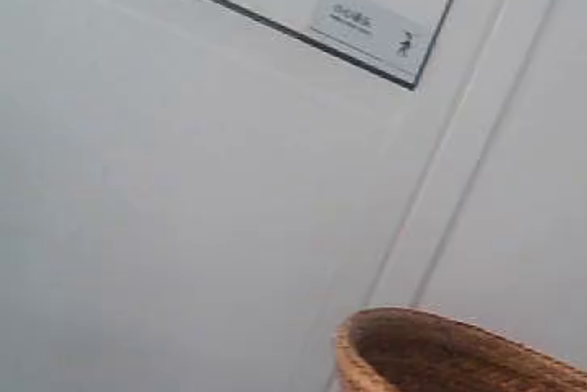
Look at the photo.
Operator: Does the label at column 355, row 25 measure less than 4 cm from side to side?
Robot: No
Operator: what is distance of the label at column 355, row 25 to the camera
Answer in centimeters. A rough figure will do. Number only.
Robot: 88
